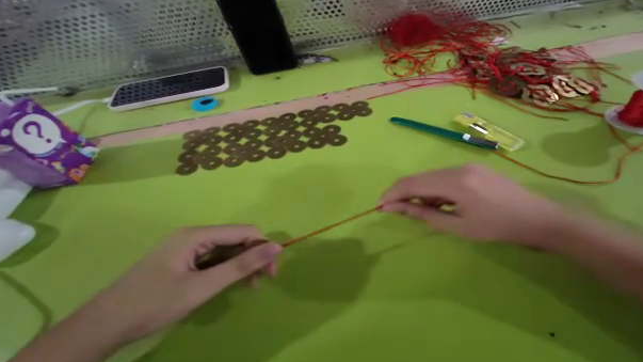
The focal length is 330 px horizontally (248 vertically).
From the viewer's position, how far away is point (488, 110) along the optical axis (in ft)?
1.187

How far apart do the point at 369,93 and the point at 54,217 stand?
38.2cm

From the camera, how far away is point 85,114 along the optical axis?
51.5cm

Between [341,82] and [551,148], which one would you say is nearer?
[551,148]

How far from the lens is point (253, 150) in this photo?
395mm

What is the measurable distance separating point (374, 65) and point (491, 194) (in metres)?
0.369

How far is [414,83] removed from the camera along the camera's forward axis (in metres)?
0.435

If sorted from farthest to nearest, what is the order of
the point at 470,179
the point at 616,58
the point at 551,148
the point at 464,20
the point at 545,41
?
the point at 464,20 > the point at 545,41 > the point at 616,58 > the point at 551,148 > the point at 470,179

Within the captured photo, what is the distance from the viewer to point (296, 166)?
36.8cm

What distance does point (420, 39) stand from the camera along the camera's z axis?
1.634ft

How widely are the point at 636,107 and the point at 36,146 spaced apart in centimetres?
62.0

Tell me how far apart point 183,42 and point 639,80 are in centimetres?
62.1

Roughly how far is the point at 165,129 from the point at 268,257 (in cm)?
30.6

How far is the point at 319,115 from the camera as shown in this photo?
1.366 feet

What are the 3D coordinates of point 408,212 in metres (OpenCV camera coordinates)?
(0.063, 0.028, 0.246)

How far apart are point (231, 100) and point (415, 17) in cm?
37.1

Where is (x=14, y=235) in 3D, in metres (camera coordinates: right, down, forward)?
(-0.274, 0.058, 0.362)

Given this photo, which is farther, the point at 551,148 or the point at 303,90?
the point at 303,90

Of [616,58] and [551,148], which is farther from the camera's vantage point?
[616,58]

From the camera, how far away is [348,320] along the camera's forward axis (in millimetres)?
261

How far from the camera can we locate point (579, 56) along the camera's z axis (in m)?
0.413

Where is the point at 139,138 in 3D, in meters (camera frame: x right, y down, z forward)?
(-0.229, -0.076, 0.452)

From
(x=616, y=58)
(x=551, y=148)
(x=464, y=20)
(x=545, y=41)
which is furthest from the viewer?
(x=464, y=20)
